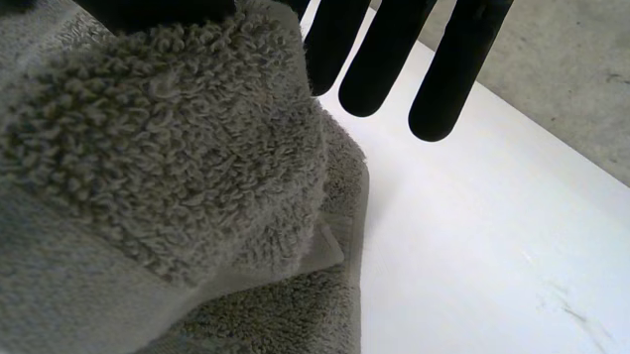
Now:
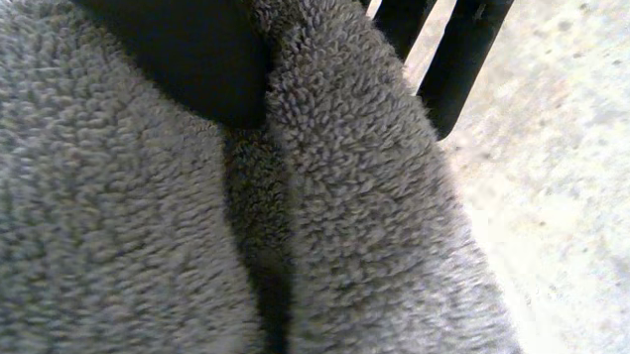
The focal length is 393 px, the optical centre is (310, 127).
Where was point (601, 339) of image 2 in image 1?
[560, 73]
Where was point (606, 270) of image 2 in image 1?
[570, 13]
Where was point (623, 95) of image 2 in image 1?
out of view
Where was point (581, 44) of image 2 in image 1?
out of view
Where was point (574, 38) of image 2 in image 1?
out of view
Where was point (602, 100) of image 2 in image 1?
out of view
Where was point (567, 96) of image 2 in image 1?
out of view
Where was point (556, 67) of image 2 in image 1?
out of view
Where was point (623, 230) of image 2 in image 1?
out of view
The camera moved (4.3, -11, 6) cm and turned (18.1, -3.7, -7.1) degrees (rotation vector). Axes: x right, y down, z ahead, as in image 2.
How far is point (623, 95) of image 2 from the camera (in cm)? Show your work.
Same point in image 1: out of view, so can't triangulate
Depth by eye ≈ 44.6 cm
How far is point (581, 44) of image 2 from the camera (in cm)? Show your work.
Same point in image 1: out of view, so can't triangulate
Depth by eye ≈ 46.8 cm
